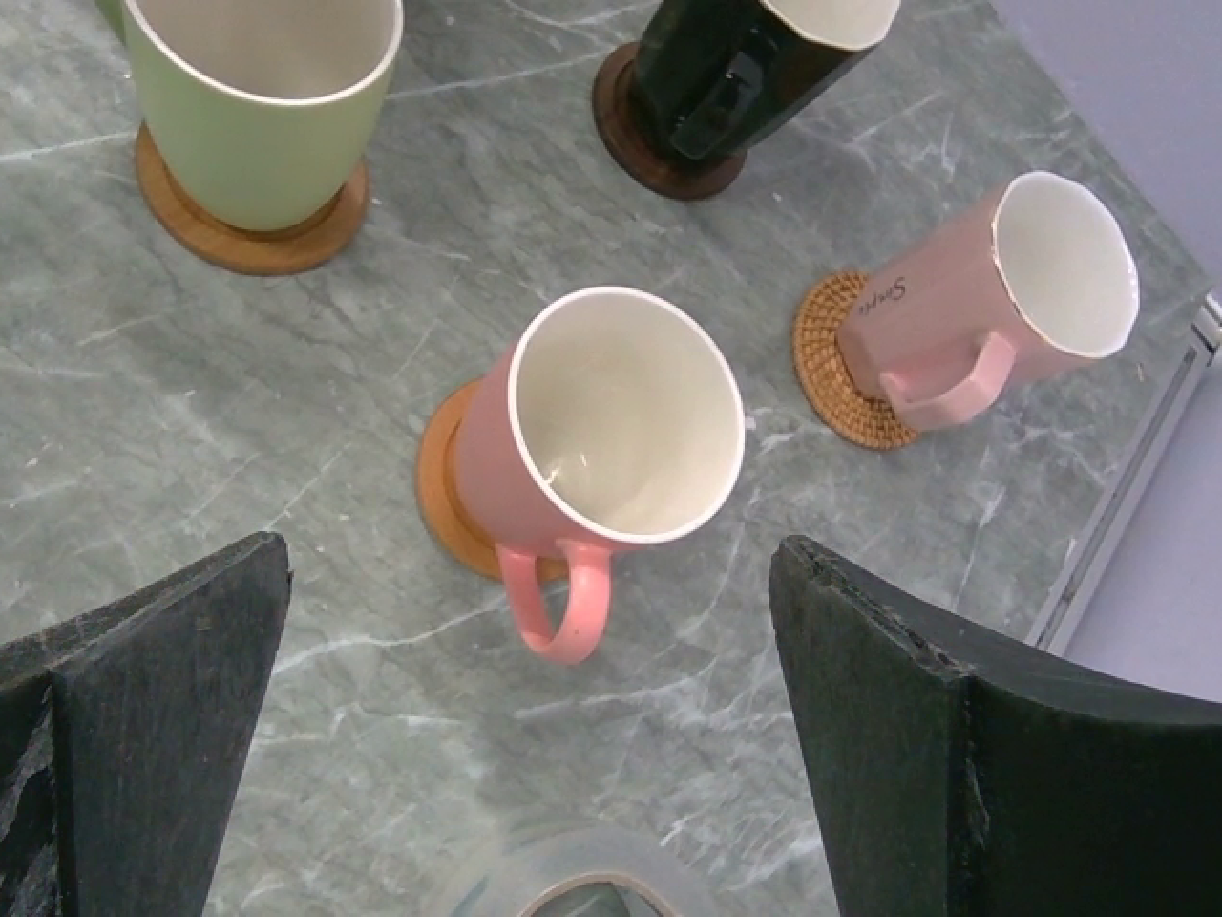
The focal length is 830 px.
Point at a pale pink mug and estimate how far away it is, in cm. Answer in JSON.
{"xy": [1001, 304], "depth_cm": 32.4}
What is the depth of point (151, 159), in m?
0.321
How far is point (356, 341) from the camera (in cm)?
34.1
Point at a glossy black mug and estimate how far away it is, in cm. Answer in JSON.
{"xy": [737, 58], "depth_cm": 32.8}
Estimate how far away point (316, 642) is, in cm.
30.9
